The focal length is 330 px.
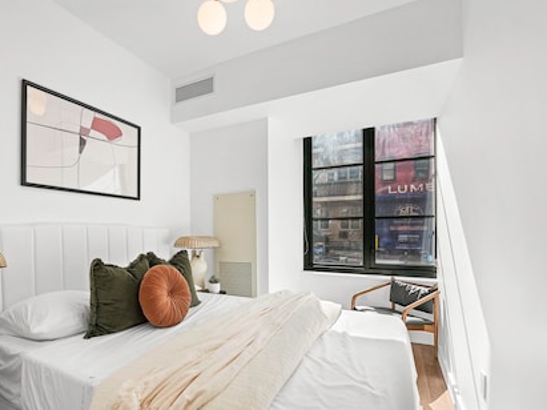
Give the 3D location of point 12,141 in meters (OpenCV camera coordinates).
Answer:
(-1.67, -0.40, 1.91)

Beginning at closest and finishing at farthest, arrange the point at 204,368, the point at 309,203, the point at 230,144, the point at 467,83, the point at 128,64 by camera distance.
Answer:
1. the point at 204,368
2. the point at 467,83
3. the point at 128,64
4. the point at 230,144
5. the point at 309,203

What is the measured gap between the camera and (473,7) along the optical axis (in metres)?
2.08

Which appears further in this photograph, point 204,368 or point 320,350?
point 320,350

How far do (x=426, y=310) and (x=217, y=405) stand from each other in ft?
9.29

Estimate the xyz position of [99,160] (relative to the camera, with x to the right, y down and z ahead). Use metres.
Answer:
(-1.42, -0.36, 2.50)

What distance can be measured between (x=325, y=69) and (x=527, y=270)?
2053mm

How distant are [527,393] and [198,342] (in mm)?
1236

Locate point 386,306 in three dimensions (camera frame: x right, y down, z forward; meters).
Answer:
(1.18, 1.12, 3.64)

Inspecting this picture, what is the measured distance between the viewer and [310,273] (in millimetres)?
4056

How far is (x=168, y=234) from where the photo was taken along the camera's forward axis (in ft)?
10.6

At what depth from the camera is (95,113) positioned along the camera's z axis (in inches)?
98.5

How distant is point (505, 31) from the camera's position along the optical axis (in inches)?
58.8

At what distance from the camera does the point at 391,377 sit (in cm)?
137

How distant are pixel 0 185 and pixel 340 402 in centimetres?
220

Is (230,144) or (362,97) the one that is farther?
(230,144)

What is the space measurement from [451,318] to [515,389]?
144 centimetres

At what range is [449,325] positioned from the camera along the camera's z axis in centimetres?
275

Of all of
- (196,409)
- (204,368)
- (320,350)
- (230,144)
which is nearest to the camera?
(196,409)

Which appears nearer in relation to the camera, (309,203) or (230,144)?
(230,144)

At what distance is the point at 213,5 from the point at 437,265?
3169 millimetres

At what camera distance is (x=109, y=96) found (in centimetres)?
268

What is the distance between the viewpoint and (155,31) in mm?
2696
